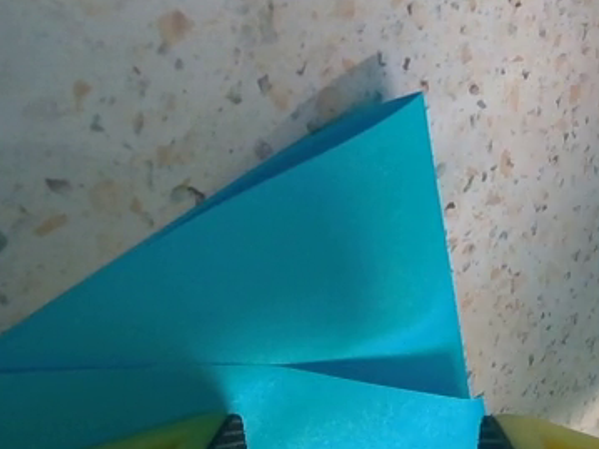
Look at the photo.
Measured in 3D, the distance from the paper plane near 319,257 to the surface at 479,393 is 3in.
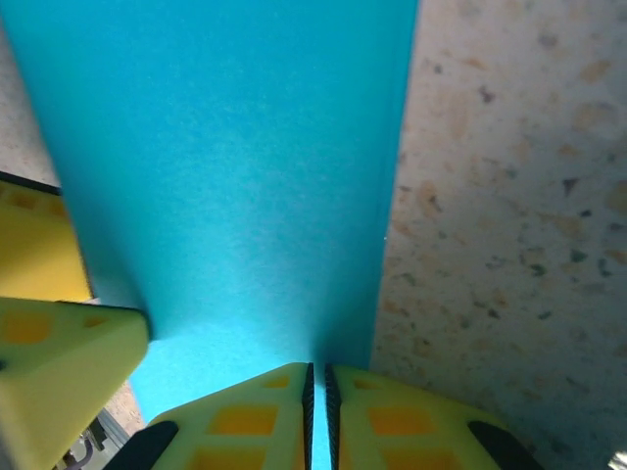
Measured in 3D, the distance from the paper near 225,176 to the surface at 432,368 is 2in.
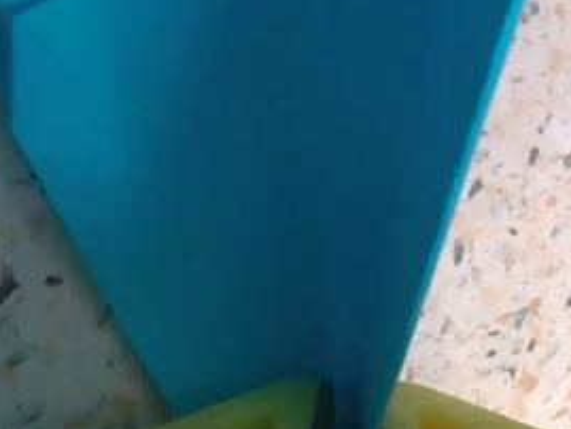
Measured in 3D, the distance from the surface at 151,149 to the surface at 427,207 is 1in.
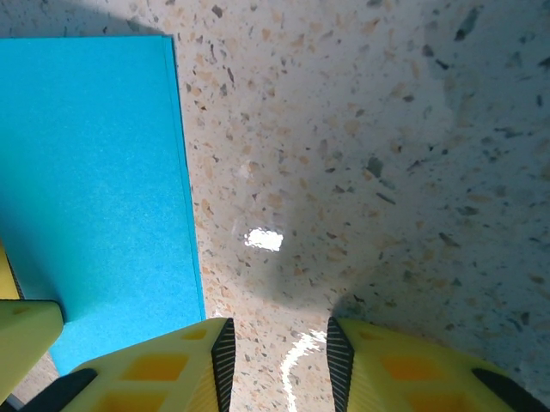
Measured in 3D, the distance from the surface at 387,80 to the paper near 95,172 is 4in.
